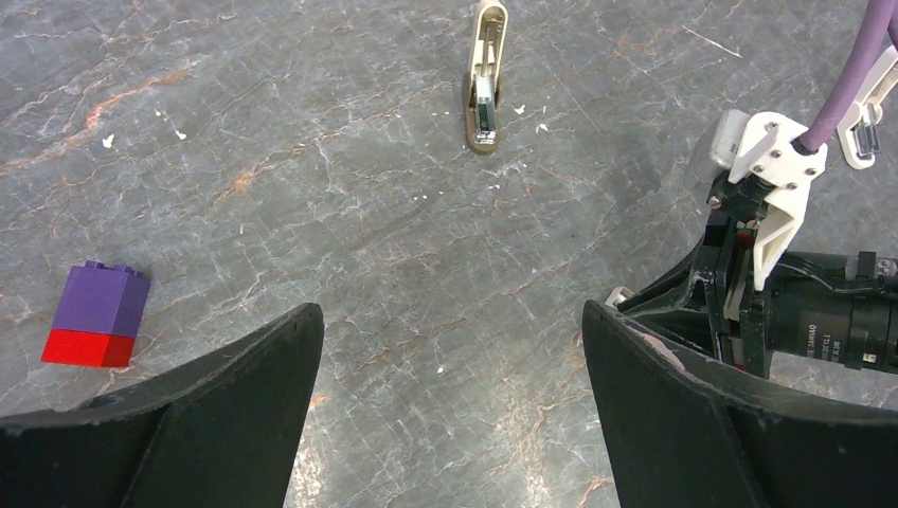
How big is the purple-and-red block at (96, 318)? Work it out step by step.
Physical size ≈ 5.9 cm
Edges: (83, 365), (112, 266)
Size in the image = √((112 - 83)² + (365 - 266)²) = 103 px
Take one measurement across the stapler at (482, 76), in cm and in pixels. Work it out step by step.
Physical size ≈ 2.7 cm
Edges: (465, 75), (499, 78)
Size in the image = √((499 - 465)² + (78 - 75)²) = 34 px
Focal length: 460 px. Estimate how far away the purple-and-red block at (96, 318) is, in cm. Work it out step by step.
Distance = focal length × physical size / size in the image = 460 × 5.9 / 103 = 26.3 cm
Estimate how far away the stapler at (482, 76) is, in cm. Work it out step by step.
Distance = focal length × physical size / size in the image = 460 × 2.7 / 34 = 36.5 cm
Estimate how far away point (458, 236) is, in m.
0.36
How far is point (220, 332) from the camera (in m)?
0.31
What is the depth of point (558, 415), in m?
0.34
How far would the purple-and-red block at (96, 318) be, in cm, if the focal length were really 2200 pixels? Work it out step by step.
Distance = focal length × physical size / size in the image = 2200 × 5.9 / 103 = 126.0 cm
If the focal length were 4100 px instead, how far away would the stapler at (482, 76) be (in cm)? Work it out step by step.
Distance = focal length × physical size / size in the image = 4100 × 2.7 / 34 = 325.6 cm
